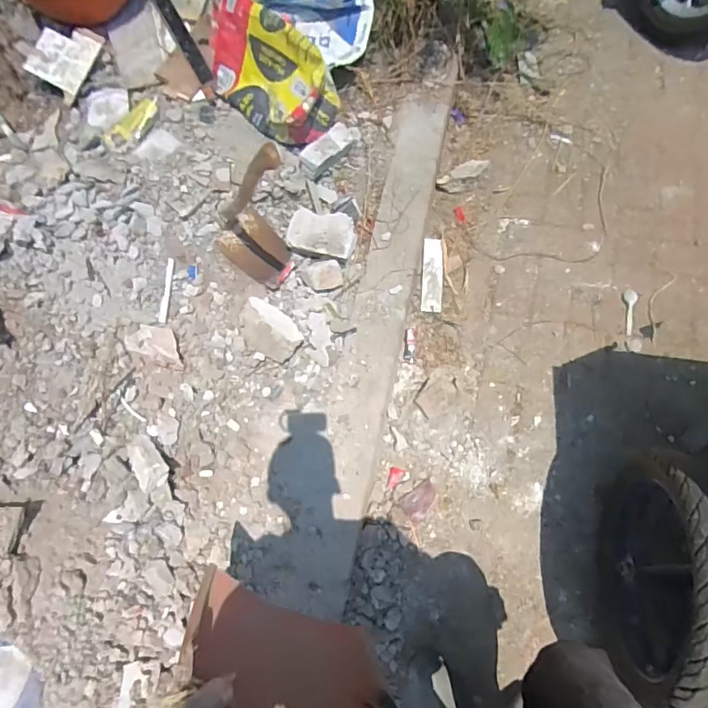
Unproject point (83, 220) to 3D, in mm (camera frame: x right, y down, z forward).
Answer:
(-802, -396, 1424)

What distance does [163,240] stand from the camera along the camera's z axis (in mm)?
1480

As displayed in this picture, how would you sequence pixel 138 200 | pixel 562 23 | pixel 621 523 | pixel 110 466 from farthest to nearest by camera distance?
pixel 562 23
pixel 138 200
pixel 110 466
pixel 621 523

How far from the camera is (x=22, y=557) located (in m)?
1.03

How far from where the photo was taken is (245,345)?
141.3 cm

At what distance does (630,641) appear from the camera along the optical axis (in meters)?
1.00

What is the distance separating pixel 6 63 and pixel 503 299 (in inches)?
72.28

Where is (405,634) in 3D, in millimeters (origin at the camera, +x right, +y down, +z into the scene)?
(127, 695, 1193)

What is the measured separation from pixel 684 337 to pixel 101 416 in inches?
62.67

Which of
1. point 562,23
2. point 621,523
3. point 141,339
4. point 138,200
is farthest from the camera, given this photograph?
point 562,23

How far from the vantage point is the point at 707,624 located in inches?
28.67

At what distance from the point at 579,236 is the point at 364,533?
3.590 ft

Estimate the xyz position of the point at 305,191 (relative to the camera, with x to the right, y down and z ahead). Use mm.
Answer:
(-157, -530, 1570)

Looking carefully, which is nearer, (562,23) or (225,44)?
(225,44)

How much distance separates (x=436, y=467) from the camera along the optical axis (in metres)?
1.33

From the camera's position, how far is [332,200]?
1554 millimetres

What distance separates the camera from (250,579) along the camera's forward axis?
3.841 ft

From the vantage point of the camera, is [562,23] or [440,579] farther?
[562,23]

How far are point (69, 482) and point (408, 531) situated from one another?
0.87 meters

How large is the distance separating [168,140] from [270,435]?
1014mm

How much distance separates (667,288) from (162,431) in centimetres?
147.4

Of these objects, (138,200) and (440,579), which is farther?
(138,200)

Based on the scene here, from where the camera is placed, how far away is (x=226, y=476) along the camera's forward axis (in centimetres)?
126.9
